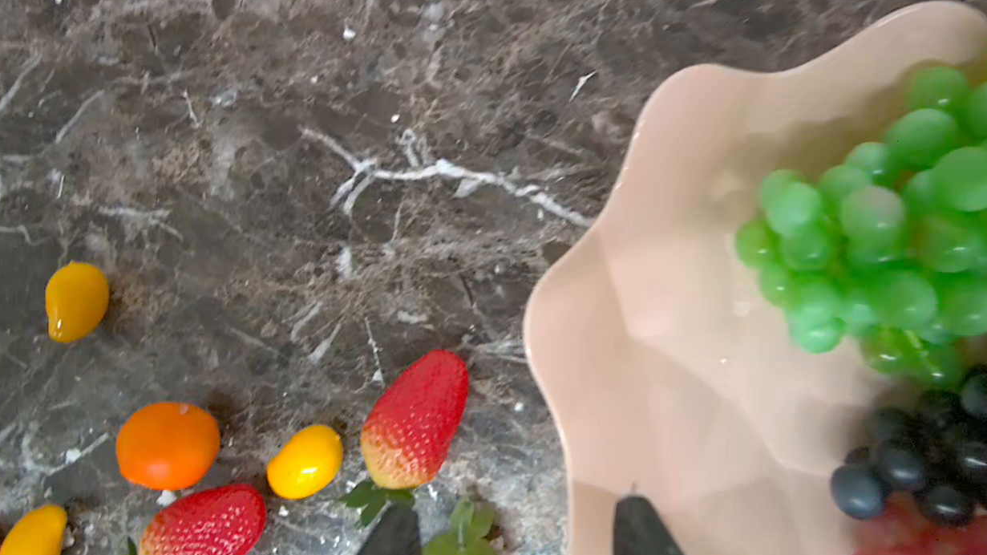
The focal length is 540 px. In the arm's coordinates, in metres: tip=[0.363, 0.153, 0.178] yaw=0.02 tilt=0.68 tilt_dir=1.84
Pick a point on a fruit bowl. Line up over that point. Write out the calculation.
Fruit bowl: at (666, 330)
Spot straight below the gripper: (571, 426)
Gap right in the image ≈ 0.040 m
Gap up in the image ≈ 0.034 m
Image right, in the arm's axes = (cos(yaw), sin(yaw)) = (cos(0.02), sin(0.02)) = (1.000, 0.020)
Image up, in the arm's axes = (-sin(yaw), cos(yaw)) = (-0.020, 1.000)
Move = gap right * image right + gap up * image up = 0.040 * (1.000, 0.020) + 0.034 * (-0.020, 1.000) = (0.039, 0.035) m
New position = tip + move = (0.363, 0.153) + (0.039, 0.035) = (0.402, 0.188) m
Distance to move = sqrt(0.039^2 + 0.035^2) = 0.052 m
Lined up before the move (within 0.02 m)? 0.052 >= 0.02, so no
